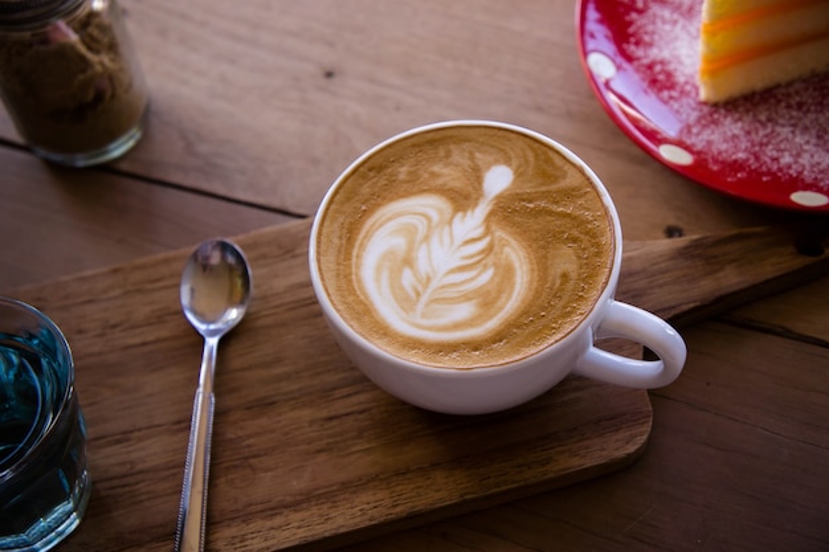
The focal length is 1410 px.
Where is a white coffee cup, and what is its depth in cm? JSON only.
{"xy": [521, 369], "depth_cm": 45.9}
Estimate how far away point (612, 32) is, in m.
0.621
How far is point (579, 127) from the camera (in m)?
0.608
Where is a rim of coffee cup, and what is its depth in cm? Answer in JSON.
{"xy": [486, 368], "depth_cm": 45.7}
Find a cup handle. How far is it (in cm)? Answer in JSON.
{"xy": [642, 335], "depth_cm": 46.9}
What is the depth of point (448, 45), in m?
0.652
